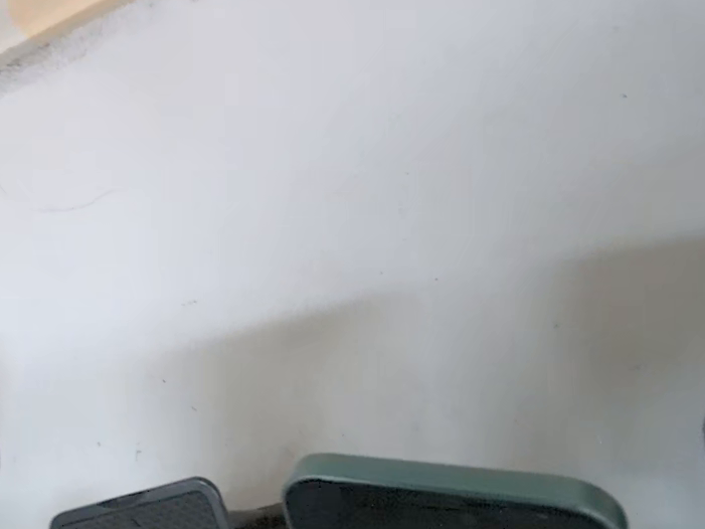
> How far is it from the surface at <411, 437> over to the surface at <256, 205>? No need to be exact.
6 inches
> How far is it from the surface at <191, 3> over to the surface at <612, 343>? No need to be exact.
13 inches
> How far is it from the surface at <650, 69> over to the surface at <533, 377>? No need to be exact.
6 inches
